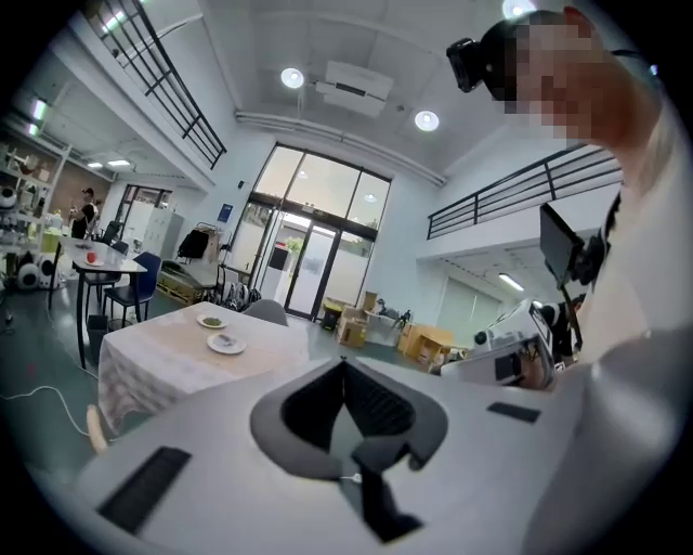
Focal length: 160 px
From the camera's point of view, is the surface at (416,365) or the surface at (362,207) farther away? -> the surface at (362,207)
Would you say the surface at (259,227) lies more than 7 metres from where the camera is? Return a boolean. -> false
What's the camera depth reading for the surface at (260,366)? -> roughly 0.49 metres
